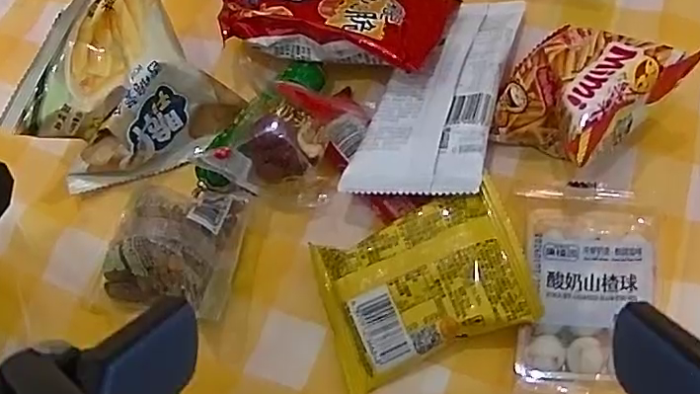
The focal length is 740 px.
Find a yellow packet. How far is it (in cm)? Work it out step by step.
Pixel: (443, 273)
Edge pixels: (330, 323), (523, 249)
Apparent span = sqrt((523 - 330)^2 + (323 - 249)^2) = 207 px
Real span: about 8.6 cm
Depth = focal length * real span / apparent span = 740 * 8.6 / 207 = 30.7 cm
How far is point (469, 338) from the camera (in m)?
0.301
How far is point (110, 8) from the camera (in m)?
0.320
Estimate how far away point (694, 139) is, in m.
0.353
